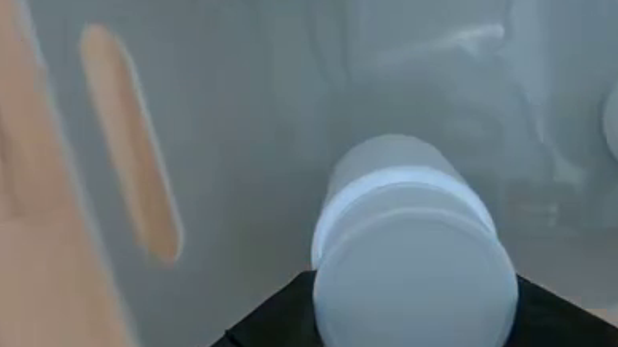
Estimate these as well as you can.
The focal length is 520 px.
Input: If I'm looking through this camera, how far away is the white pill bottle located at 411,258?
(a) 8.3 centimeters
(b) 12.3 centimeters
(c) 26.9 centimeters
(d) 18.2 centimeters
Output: a
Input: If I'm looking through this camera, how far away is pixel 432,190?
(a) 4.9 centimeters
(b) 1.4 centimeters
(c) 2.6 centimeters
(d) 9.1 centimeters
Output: d
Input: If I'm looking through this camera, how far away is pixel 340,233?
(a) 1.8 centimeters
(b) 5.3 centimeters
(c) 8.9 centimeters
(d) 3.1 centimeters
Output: c
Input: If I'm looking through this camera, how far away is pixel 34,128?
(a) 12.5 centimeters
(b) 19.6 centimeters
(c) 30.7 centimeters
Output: b
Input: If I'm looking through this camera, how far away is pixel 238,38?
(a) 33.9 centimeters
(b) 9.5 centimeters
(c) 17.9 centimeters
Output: c
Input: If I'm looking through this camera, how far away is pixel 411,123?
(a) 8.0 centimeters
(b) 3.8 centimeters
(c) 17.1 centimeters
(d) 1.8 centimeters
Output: c
